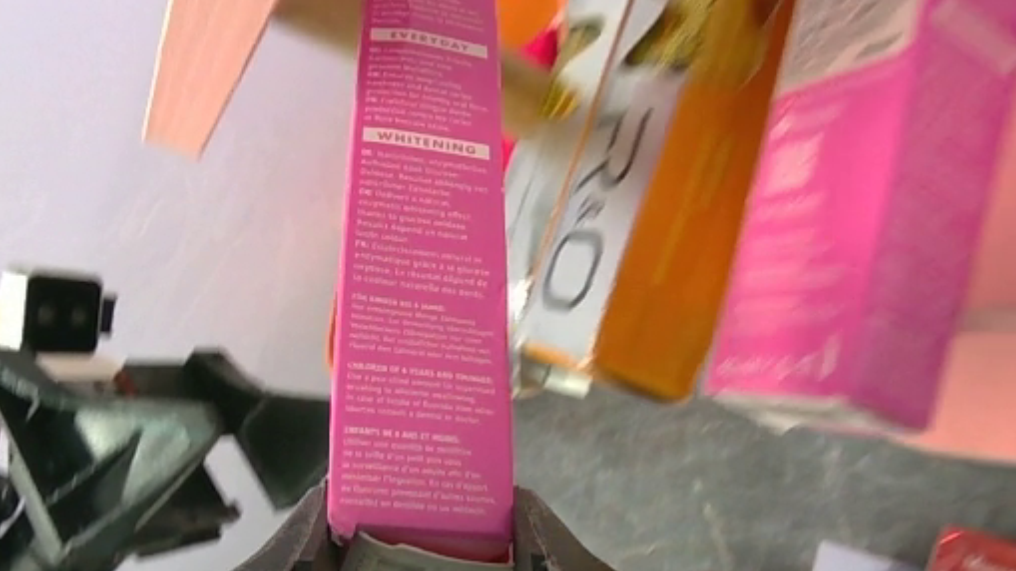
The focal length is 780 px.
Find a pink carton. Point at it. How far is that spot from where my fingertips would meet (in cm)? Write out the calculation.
Where the fingertips would meet: at (427, 506), depth ≈ 14.9 cm
Pink carton: at (917, 6), depth ≈ 15.8 cm
Ahead = object depth - fingertip depth = 15.8 - 14.9 = 0.9 cm
Right of the fingertips ≈ 10.0 cm
Down from the fingertips ≈ -10.1 cm
Straight-line distance = √(ahead² + right² + down²) = √(0.9² + 10.0² + (-10.1)²) = 14.2 cm
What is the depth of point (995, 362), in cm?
31.9
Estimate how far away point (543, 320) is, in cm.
24.5
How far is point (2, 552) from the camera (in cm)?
38.8
